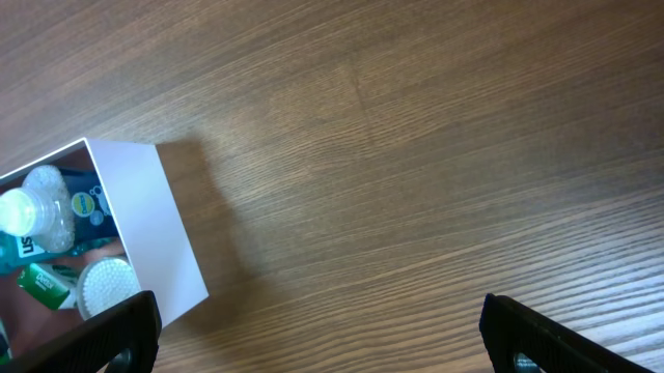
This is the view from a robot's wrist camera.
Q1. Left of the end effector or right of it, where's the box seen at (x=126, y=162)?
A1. Left

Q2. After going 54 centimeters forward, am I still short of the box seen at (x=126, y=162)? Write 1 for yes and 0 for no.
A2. 0

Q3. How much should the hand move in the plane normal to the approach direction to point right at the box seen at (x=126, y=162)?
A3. Left by 20.6 centimeters, down by 4.7 centimeters

